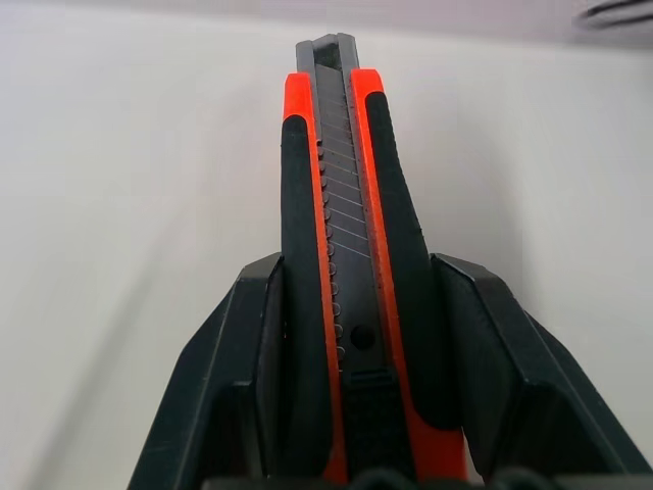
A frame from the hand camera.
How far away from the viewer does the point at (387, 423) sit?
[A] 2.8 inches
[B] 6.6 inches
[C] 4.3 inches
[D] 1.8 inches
A

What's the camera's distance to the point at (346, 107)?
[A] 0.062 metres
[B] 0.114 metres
B

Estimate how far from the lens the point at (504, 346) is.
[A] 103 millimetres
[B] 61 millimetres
B

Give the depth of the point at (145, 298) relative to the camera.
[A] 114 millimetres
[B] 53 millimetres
A

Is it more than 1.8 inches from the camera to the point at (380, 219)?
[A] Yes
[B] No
A

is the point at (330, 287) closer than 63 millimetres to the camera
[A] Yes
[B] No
B

